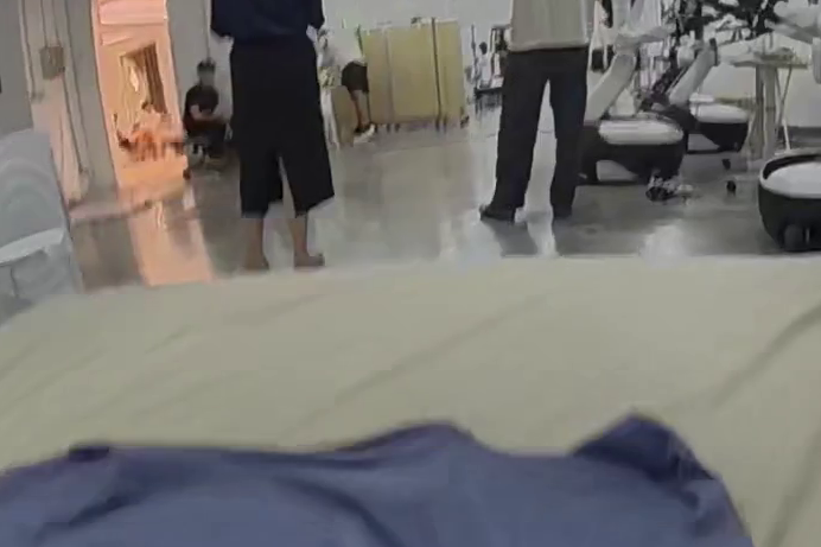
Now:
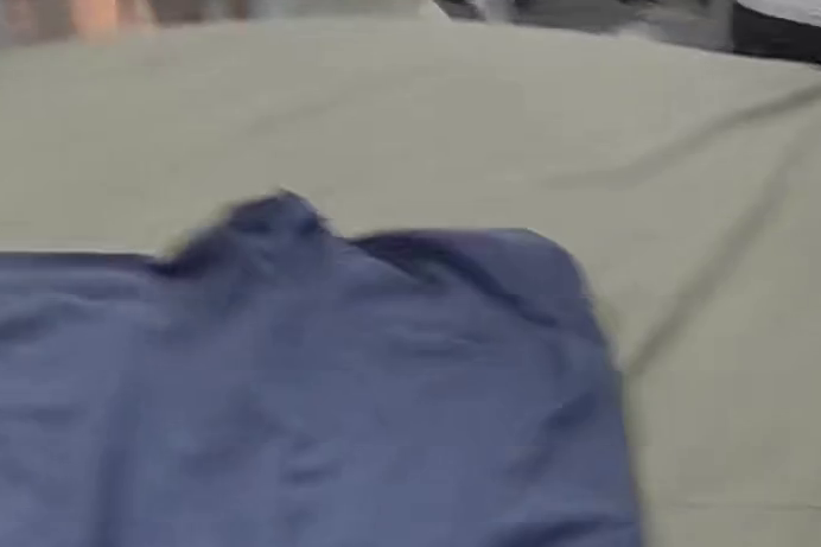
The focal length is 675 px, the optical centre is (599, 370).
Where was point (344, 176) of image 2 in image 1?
[479, 410]
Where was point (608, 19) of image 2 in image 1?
[647, 219]
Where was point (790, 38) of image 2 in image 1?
[820, 214]
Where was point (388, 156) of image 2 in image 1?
[508, 400]
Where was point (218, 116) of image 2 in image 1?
[339, 367]
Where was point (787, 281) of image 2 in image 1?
out of view
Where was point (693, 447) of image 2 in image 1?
out of view
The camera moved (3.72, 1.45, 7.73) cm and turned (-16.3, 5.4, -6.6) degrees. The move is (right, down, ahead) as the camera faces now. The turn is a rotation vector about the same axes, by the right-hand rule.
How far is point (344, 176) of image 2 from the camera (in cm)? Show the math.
Match in image 1: (479, 410)
Lens distortion: too large to triangulate
Depth by eye ≈ 47.9 cm
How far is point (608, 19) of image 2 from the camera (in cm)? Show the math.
Match in image 1: (647, 219)
Lens distortion: too large to triangulate
Depth by eye ≈ 275.4 cm
